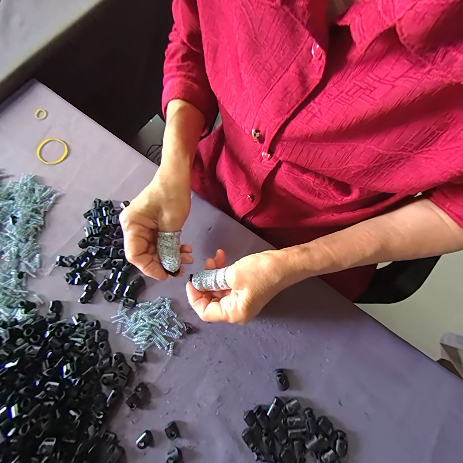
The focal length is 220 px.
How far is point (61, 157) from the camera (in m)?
0.343
